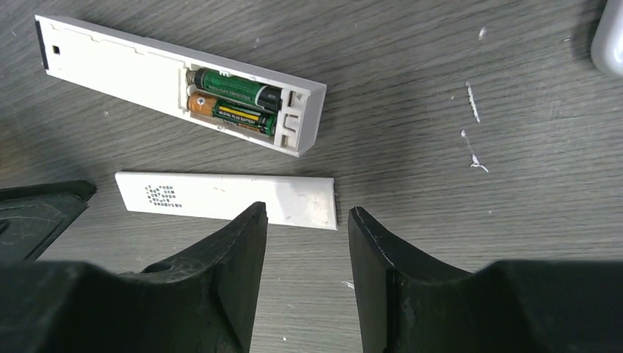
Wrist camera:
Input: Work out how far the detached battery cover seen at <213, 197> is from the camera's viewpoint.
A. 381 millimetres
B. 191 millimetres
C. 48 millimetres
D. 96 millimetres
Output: B.
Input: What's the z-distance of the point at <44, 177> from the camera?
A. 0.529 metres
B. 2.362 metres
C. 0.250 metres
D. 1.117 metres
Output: C.
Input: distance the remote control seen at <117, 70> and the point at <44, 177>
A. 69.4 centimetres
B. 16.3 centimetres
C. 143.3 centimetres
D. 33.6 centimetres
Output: B.
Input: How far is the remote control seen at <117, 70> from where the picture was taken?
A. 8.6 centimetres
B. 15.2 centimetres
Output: B.
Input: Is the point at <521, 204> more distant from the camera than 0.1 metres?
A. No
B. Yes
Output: B.
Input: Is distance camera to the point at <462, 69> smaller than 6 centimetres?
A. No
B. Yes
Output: A.
